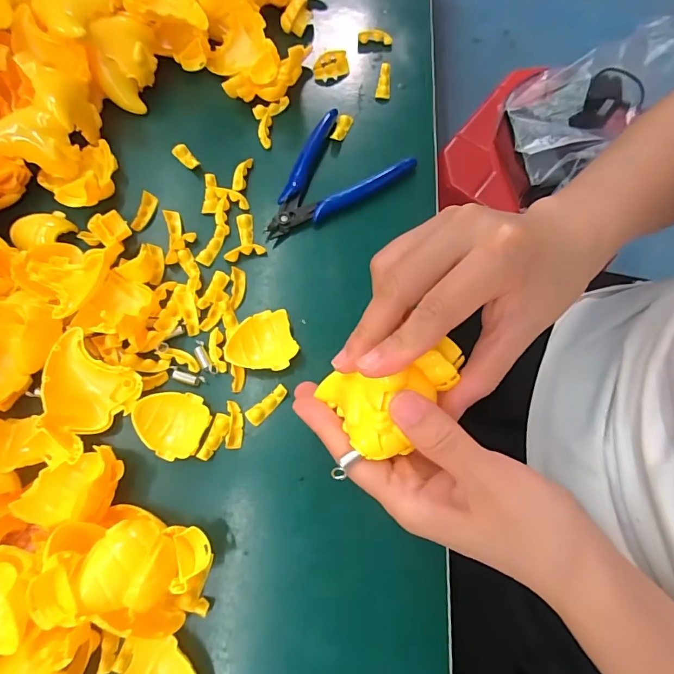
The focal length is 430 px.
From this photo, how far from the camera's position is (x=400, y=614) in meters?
0.243

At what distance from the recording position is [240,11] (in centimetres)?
34.5

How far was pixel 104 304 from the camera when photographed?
28.6 cm

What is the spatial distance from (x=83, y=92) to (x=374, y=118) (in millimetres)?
222

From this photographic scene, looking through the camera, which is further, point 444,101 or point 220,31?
point 444,101

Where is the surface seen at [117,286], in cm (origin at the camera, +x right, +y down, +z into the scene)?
(-14.7, -3.4, 29.1)

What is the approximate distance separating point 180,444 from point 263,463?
5.1 centimetres

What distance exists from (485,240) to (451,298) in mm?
27

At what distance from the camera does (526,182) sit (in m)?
0.577

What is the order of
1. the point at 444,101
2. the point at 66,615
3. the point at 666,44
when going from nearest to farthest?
1. the point at 66,615
2. the point at 666,44
3. the point at 444,101

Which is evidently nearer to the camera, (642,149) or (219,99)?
(642,149)

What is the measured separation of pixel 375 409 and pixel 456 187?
53.3 cm

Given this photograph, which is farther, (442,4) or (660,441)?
(442,4)

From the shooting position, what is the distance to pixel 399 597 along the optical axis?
0.246 meters

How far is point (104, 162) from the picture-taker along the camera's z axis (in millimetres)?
326

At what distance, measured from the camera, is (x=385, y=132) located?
0.369 meters

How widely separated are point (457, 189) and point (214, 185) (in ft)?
1.384

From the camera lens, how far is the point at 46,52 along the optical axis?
1.036 ft

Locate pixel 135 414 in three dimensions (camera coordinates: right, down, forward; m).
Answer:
(-0.121, 0.047, 0.261)

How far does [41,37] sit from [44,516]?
327 mm

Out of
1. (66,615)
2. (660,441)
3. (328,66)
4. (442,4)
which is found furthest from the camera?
(442,4)

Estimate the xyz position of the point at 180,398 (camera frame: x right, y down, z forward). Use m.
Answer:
(-0.096, 0.038, 0.267)

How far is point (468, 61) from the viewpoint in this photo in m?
1.500
